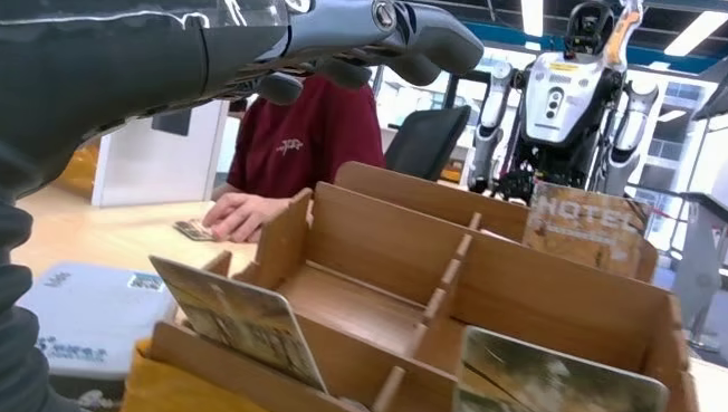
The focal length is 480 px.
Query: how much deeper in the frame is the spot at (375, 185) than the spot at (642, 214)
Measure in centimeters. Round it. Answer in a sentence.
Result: The distance from the camera to the spot at (375, 185) exceeds that to the spot at (642, 214) by 6 cm.
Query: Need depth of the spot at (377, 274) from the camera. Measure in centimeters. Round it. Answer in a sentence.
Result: The z-distance from the camera to the spot at (377, 274) is 25 cm.
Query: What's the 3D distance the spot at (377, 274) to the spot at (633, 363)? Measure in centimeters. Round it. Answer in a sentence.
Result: Measured point to point, the spot at (377, 274) and the spot at (633, 363) are 12 cm apart.
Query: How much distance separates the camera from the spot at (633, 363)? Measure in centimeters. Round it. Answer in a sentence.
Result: Seen from the camera, the spot at (633, 363) lies at a depth of 20 cm.
